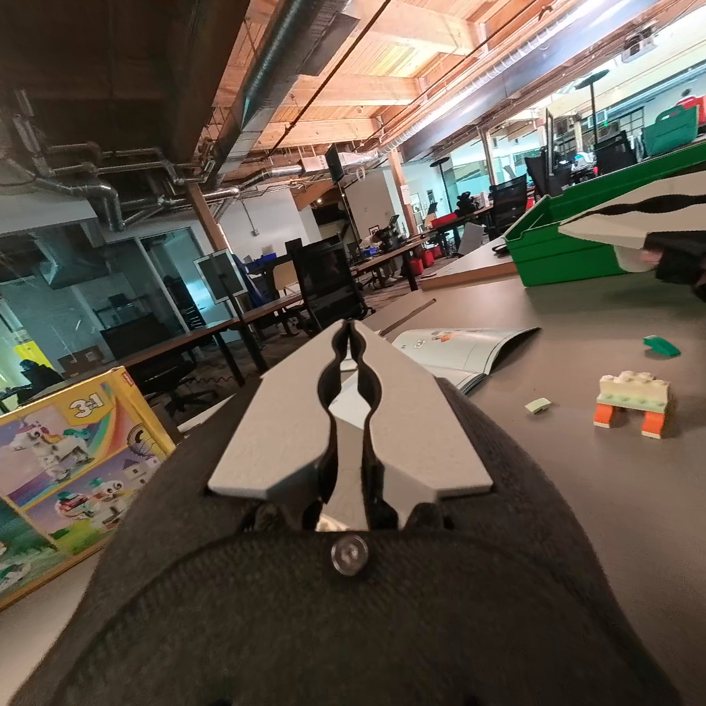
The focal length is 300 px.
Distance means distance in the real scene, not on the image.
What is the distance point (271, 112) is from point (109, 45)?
1470mm

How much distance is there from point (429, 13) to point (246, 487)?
622.9 centimetres

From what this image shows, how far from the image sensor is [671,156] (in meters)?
0.457

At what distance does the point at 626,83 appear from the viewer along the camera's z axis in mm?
4669

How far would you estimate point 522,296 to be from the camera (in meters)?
0.502

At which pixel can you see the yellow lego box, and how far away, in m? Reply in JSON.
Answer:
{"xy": [76, 473], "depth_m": 0.255}

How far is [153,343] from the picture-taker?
275.4 centimetres

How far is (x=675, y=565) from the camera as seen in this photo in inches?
4.85

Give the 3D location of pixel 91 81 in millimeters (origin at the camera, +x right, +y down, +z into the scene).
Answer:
(-2594, -2685, 2933)

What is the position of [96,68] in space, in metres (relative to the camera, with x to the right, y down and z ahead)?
(-2.552, -2.822, 2.943)

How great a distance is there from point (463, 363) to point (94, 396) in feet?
1.180

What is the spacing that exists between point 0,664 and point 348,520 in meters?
0.247

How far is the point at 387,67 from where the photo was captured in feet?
16.340

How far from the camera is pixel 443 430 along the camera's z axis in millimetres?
78

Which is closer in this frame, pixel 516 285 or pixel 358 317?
pixel 516 285

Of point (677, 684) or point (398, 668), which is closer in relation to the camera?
point (398, 668)

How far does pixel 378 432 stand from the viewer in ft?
0.254
